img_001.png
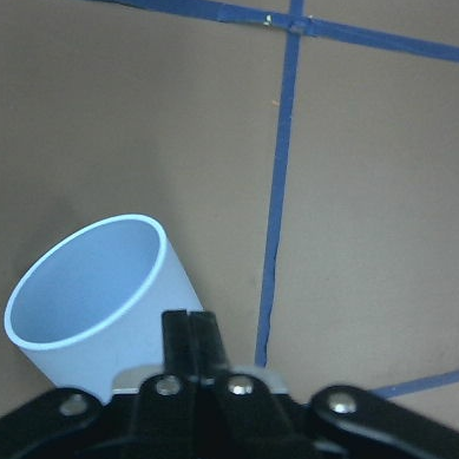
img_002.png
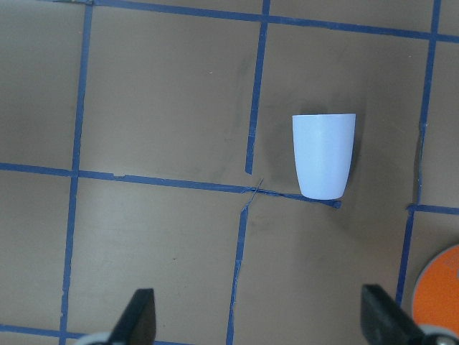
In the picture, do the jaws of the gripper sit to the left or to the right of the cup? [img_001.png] right
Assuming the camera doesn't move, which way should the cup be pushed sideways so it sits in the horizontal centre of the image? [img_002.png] left
